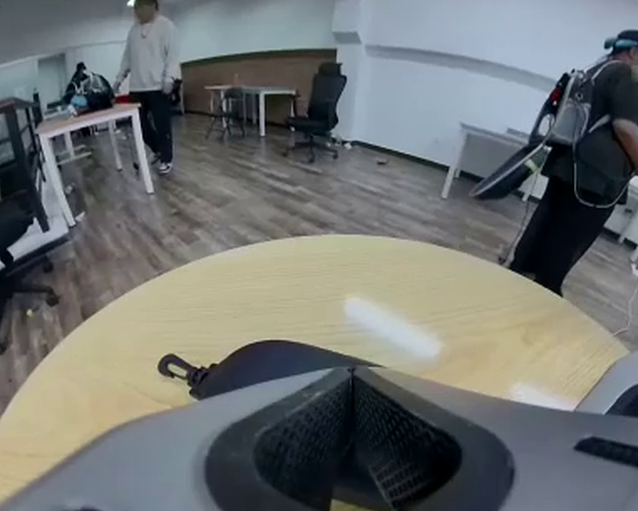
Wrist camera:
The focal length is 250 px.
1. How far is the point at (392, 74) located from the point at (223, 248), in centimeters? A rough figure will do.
321 centimeters.
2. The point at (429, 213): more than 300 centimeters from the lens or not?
No.
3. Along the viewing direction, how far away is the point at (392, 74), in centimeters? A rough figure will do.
289 centimeters.
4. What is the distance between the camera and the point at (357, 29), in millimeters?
2609 millimeters.
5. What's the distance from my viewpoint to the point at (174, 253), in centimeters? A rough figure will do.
140 centimeters.
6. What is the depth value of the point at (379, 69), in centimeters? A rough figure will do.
296 centimeters.
